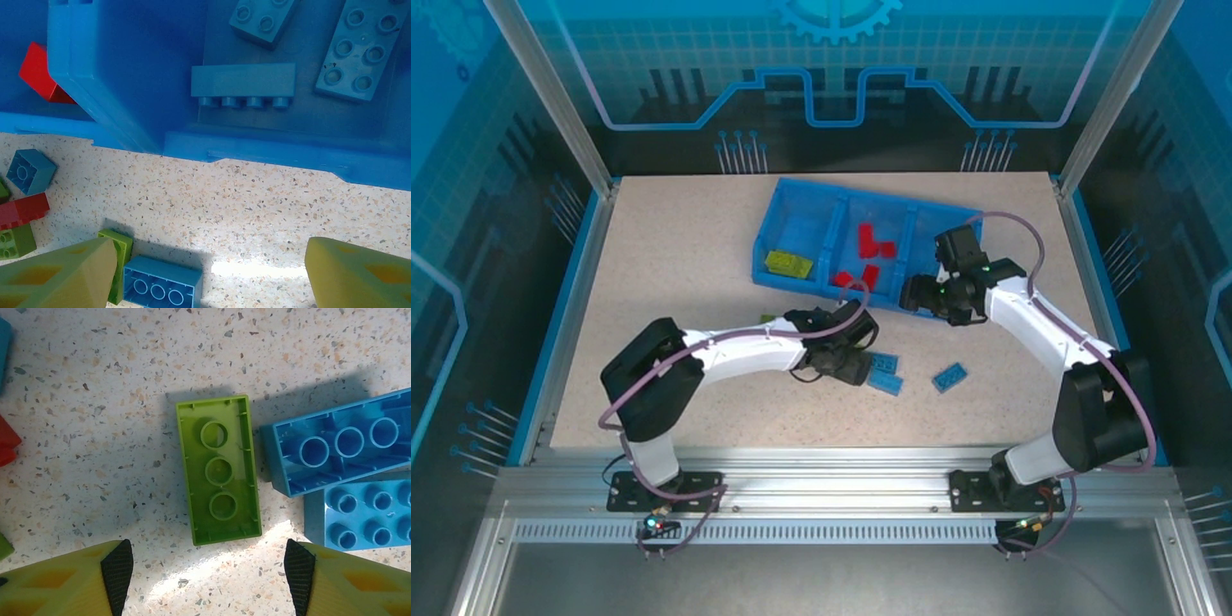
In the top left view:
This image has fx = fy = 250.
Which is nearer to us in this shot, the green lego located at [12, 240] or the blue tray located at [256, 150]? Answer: The blue tray is nearer the lens.
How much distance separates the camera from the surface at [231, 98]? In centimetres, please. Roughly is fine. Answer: Around 16 centimetres.
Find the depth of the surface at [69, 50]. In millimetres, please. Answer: It's roughly 93 millimetres from the lens.
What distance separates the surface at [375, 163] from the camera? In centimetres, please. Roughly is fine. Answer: Looks like 12 centimetres.
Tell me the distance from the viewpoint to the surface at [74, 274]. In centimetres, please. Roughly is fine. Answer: Close to 7 centimetres.
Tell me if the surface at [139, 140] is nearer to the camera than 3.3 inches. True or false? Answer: false
